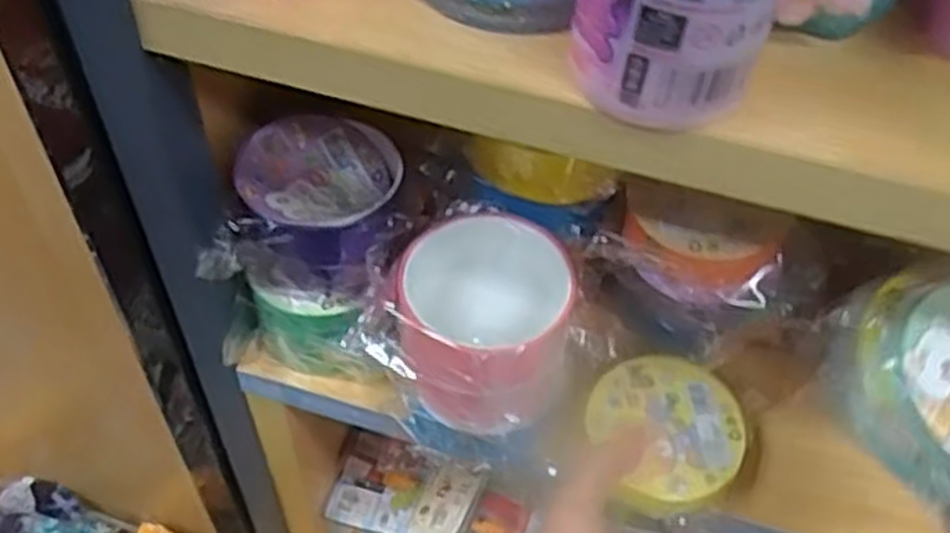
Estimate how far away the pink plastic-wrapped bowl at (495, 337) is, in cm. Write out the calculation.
Edge pixels: (484, 213), (484, 435)
Real size ≈ 11.1 cm
Apparent size = 435 − 213 = 222 px
Focal length ≈ 930 px
Distance from the camera = focal length × real size / apparent size = 930 × 11.1 / 222 = 46.5 cm
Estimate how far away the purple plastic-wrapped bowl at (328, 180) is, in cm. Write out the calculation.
Edge pixels: (232, 173), (403, 173)
Real size ≈ 9.2 cm
Apparent size = 403 − 232 = 171 px
Distance from the camera = focal length × real size / apparent size = 930 × 9.2 / 171 = 50.0 cm
